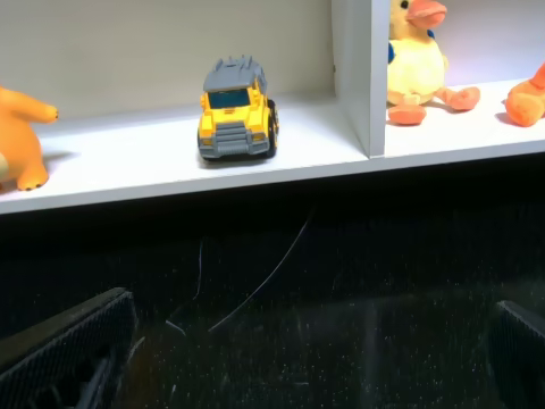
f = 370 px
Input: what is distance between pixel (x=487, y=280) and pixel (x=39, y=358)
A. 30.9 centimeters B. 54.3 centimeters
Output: A
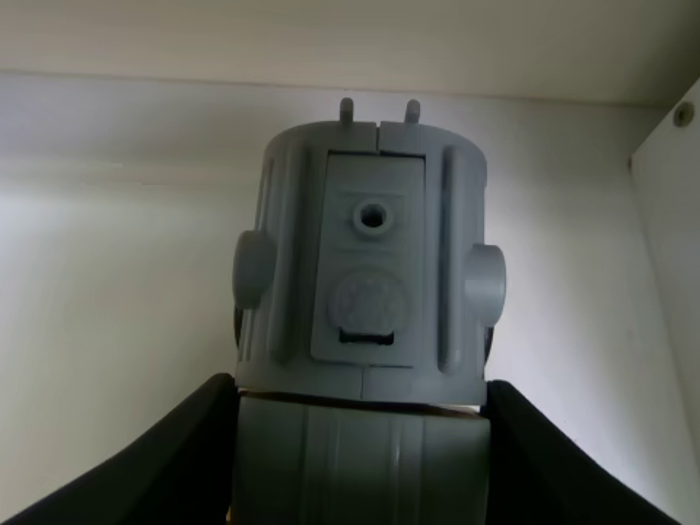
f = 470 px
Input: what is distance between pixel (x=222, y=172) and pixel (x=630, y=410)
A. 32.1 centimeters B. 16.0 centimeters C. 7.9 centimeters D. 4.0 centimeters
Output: B
